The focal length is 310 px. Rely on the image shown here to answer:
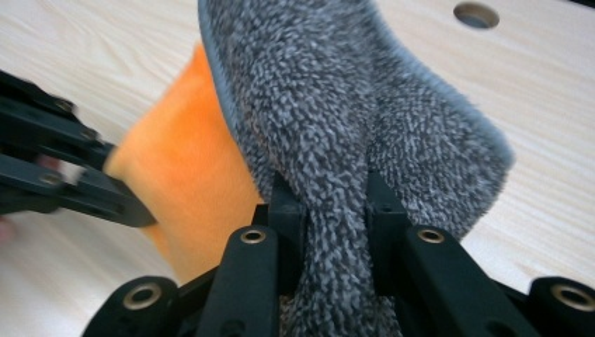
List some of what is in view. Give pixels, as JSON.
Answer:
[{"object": "grey shaggy cloth", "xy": [365, 118]}]

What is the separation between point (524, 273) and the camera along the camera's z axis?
204 millimetres

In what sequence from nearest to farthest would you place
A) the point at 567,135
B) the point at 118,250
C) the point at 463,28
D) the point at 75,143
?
the point at 75,143 < the point at 118,250 < the point at 567,135 < the point at 463,28

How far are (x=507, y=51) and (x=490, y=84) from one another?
5.9 centimetres

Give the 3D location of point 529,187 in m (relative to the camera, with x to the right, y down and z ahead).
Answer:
(0.182, 0.015, 0.236)

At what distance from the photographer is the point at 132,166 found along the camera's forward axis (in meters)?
0.123

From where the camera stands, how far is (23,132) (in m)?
0.143

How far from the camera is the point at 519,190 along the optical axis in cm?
23.5

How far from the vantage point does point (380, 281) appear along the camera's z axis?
77 mm

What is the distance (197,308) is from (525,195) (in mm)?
258

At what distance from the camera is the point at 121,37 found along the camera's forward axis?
31.5 cm

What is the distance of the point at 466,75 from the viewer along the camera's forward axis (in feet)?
0.972

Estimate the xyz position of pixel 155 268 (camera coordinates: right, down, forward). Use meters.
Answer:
(-0.094, 0.067, 0.202)

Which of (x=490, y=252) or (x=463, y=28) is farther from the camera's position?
(x=463, y=28)

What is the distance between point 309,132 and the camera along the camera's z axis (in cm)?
8.0

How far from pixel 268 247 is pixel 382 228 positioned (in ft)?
0.094

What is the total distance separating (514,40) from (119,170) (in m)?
0.390

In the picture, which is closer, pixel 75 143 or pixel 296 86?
pixel 296 86
